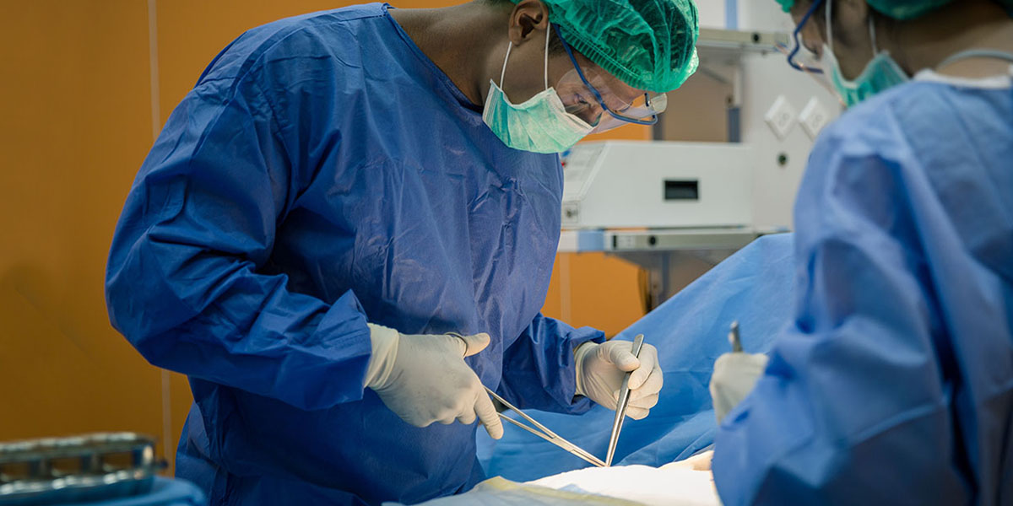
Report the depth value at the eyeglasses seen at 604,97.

Roughly 1452 mm.

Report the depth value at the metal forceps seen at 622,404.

Roughly 1603 mm.

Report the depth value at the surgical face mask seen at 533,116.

Roughly 1447 mm.

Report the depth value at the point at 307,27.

Roughly 1393 mm.

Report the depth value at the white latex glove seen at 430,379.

Roughly 1335 mm.

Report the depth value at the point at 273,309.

Roughly 1280 mm.

